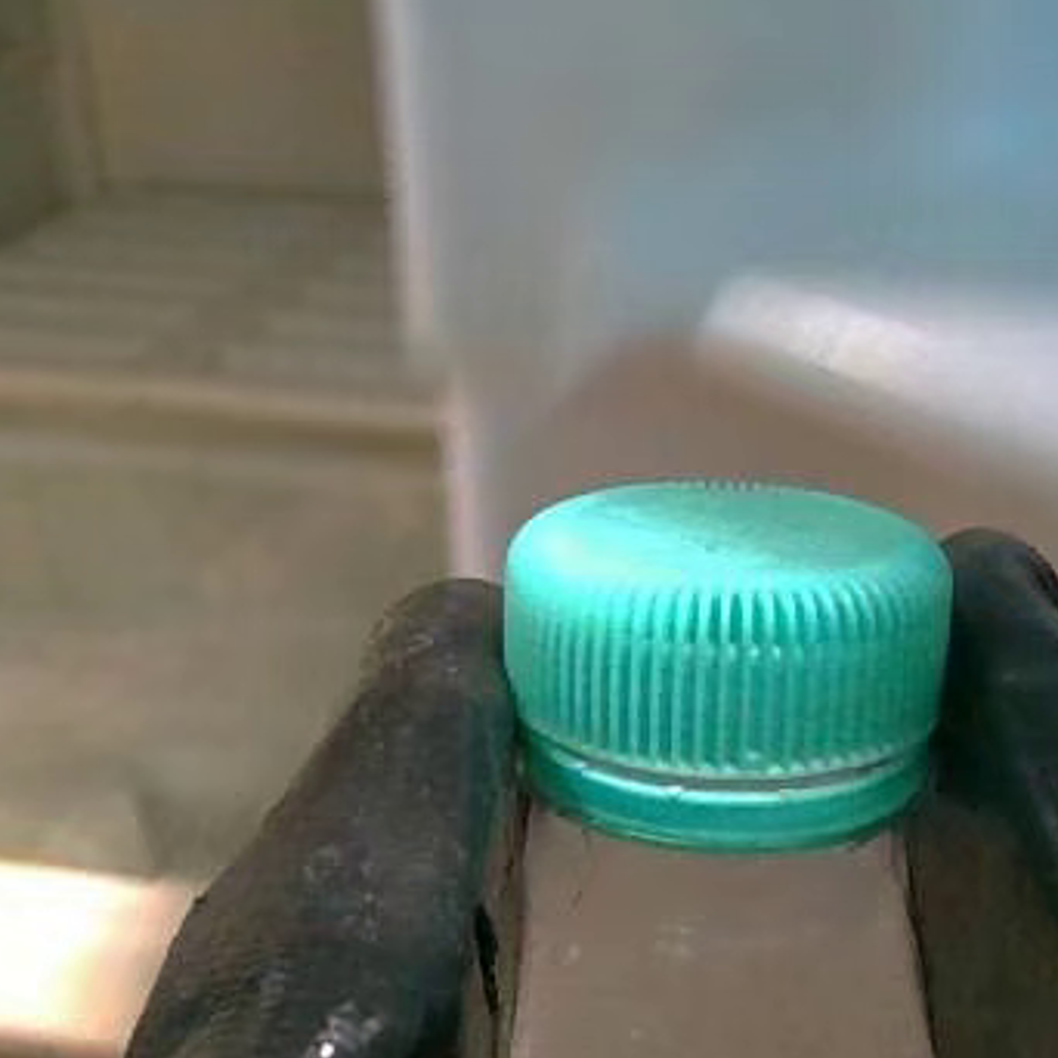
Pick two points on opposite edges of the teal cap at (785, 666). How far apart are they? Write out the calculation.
Actual size ≈ 2.7 cm
Edge pixels: (508, 666), (941, 666)
Apparent size = 941 - 508 = 433 px
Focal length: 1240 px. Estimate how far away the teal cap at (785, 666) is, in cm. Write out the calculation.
Distance from the camera = focal length * actual size / apparent size = 1240 * 2.7 / 433 = 7.7 cm
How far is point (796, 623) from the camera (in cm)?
7.1
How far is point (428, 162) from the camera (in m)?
0.124
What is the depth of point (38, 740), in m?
0.539
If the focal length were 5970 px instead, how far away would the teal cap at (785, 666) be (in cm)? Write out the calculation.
Distance from the camera = focal length * actual size / apparent size = 5970 * 2.7 / 433 = 37.2 cm
